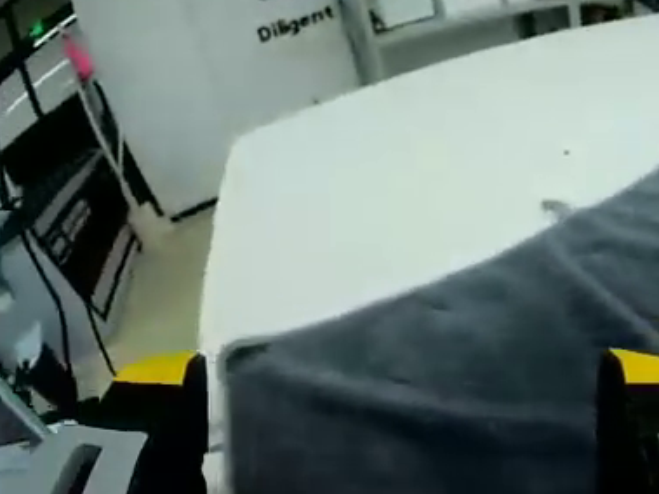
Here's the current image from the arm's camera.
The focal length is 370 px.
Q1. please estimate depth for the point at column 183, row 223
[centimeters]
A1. 247.9

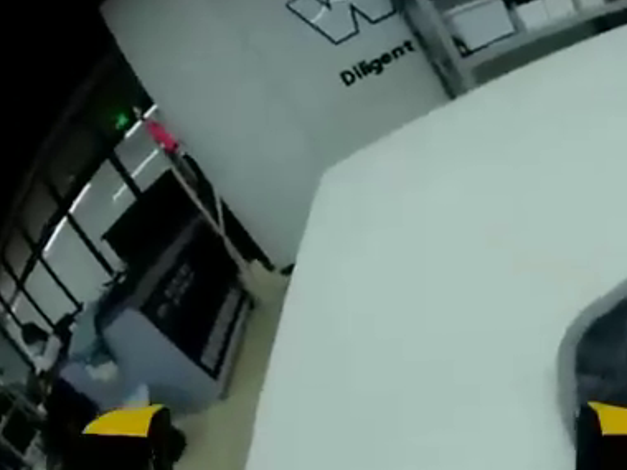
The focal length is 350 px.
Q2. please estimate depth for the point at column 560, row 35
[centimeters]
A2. 169.7

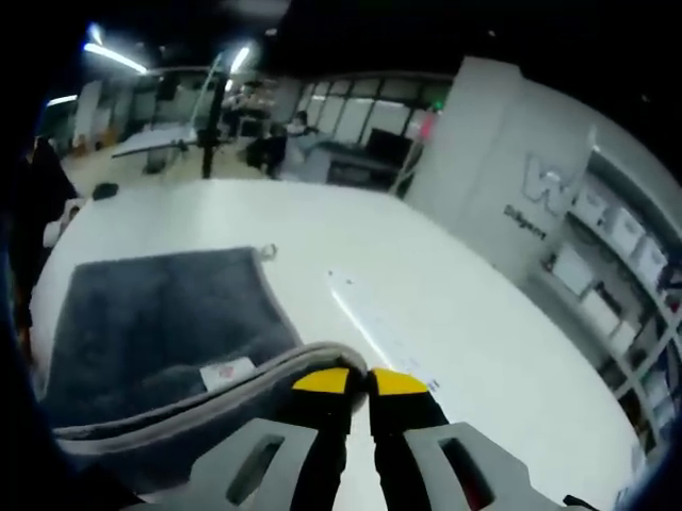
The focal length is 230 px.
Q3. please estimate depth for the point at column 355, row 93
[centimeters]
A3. 410.9

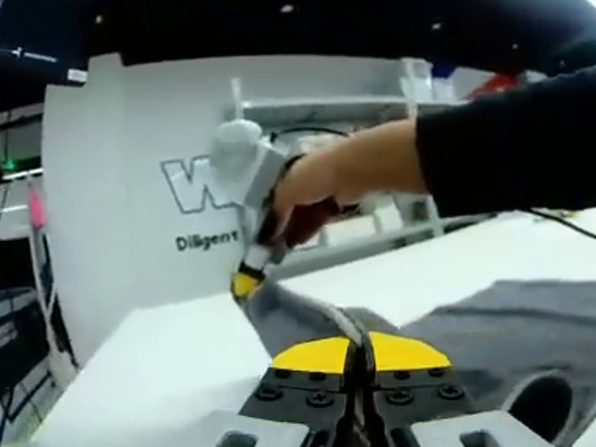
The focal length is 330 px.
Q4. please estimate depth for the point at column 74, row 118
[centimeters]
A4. 224.0

